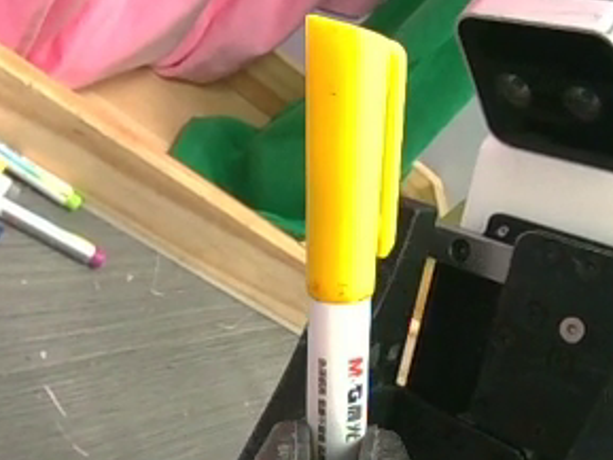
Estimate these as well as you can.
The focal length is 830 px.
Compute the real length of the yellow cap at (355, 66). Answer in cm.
I'd put the yellow cap at (355, 66) at 3.9 centimeters.
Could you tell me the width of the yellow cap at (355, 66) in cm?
Roughly 1.4 centimeters.
